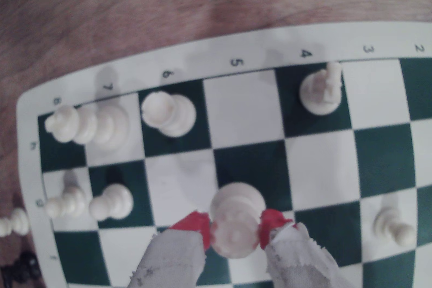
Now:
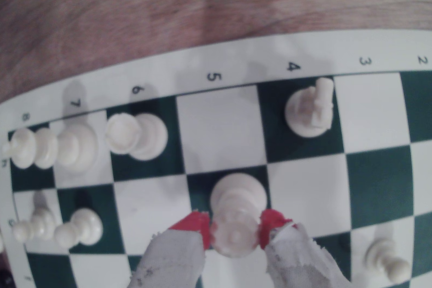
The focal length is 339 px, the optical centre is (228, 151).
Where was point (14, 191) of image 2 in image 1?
[43, 172]
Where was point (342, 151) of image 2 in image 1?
[350, 127]
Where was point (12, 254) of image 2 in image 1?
[38, 234]
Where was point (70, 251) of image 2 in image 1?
[100, 226]
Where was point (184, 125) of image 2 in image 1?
[210, 105]
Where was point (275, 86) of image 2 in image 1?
[290, 71]
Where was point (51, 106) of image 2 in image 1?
[83, 90]
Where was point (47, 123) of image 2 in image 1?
[79, 106]
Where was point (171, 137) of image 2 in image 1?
[199, 115]
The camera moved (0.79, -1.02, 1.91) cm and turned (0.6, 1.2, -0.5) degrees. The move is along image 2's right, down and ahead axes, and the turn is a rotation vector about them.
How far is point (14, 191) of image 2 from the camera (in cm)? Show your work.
In image 1: (43, 172)
Lens distortion: too large to triangulate
Depth ≈ 16.3 cm
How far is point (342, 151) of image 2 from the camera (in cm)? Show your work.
In image 1: (350, 127)
Lens distortion: too large to triangulate
Depth ≈ 15.0 cm
